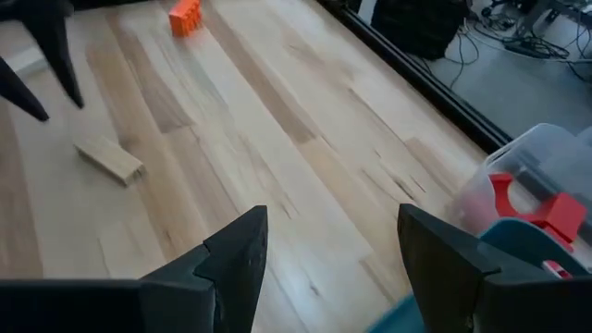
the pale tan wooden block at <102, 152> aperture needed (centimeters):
3
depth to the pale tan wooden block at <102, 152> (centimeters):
32
